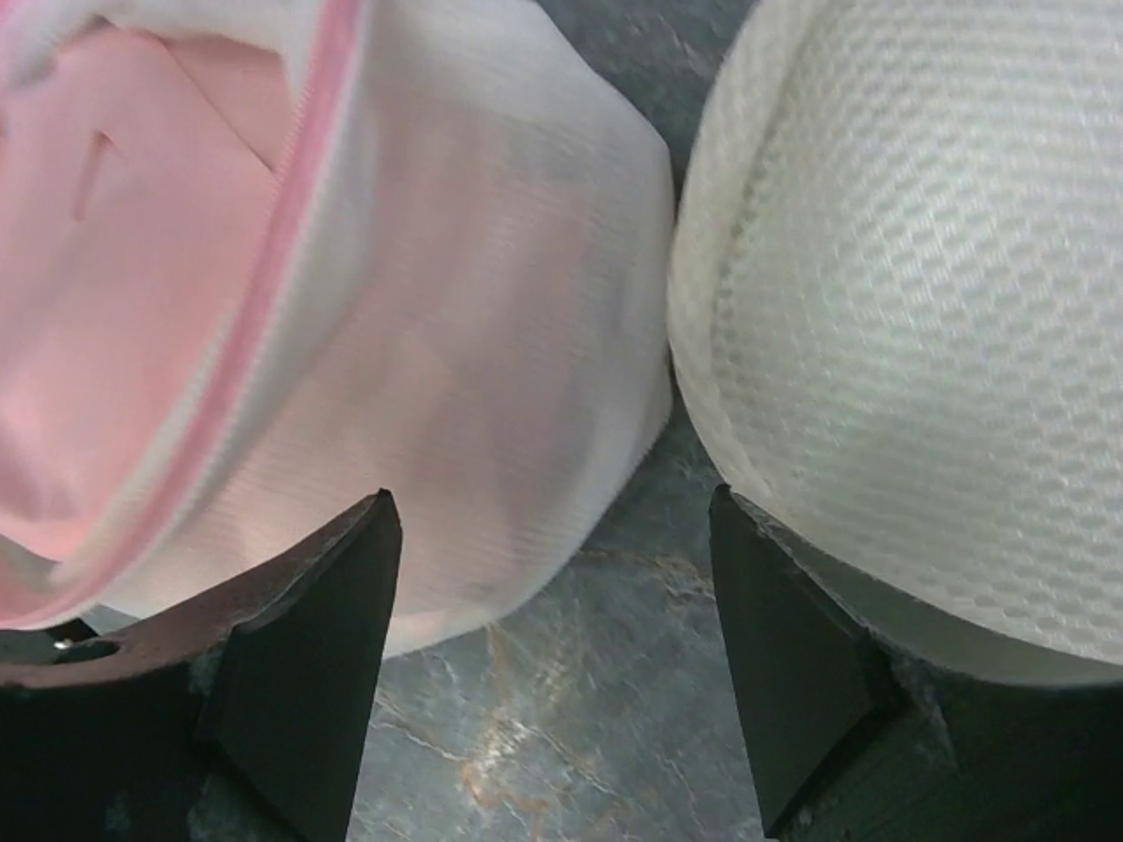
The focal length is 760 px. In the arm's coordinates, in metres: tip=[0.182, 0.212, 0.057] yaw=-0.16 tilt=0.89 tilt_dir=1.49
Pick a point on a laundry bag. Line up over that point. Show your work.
Laundry bag: at (97, 228)
Spot straight below the gripper: (565, 495)
Offset right in the image ~ -0.092 m
Offset up in the image ~ 0.055 m
Image right, in the arm's axes = (cos(yaw), sin(yaw)) = (cos(-0.16), sin(-0.16)) = (0.987, -0.159)
Image up, in the arm's axes = (-sin(yaw), cos(yaw)) = (0.159, 0.987)
Move = offset right * image right + offset up * image up = -0.092 * (0.987, -0.159) + 0.055 * (0.159, 0.987) = (-0.082, 0.069) m
Target = tip + move = (0.182, 0.212) + (-0.082, 0.069) = (0.100, 0.281) m
Length of the move = sqrt((-0.082)**2 + 0.069**2) = 0.107 m
Lined up before moving (within 0.02 m)? 0.107 >= 0.02, so no
